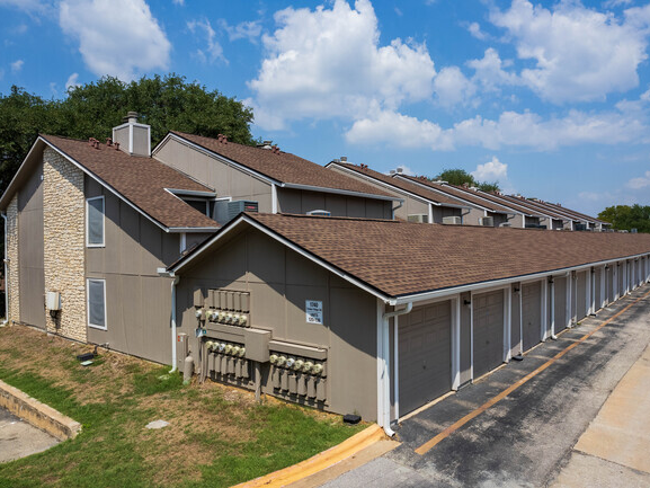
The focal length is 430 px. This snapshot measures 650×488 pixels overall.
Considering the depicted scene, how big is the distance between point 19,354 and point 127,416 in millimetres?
9147

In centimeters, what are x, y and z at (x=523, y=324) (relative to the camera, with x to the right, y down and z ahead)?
(619, 249, 1330)

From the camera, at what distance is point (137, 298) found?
13534 mm

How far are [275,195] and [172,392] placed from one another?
762cm

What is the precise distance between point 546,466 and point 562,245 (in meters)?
16.6

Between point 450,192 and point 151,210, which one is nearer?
point 151,210

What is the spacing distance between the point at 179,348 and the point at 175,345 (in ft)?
1.24

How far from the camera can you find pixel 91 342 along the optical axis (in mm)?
15343

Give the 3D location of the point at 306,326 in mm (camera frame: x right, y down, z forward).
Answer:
(-361, 1673, 8803)

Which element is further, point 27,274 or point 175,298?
point 27,274

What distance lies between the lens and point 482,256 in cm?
1273

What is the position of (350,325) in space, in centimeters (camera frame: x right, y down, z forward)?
(49, 153, 813)

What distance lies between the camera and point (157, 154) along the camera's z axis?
19940mm

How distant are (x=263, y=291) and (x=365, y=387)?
3.15m

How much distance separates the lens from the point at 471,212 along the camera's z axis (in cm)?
3223

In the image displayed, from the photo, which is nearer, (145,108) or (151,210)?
(151,210)

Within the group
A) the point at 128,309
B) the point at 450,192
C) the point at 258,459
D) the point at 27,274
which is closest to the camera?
the point at 258,459

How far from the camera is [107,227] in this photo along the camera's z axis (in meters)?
14.7

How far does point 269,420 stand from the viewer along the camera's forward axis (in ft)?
27.7

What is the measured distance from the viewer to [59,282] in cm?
1712

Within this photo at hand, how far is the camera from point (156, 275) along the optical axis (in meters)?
12.9

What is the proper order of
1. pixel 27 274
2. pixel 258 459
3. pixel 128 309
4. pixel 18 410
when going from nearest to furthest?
1. pixel 258 459
2. pixel 18 410
3. pixel 128 309
4. pixel 27 274

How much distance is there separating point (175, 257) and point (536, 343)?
1195 cm
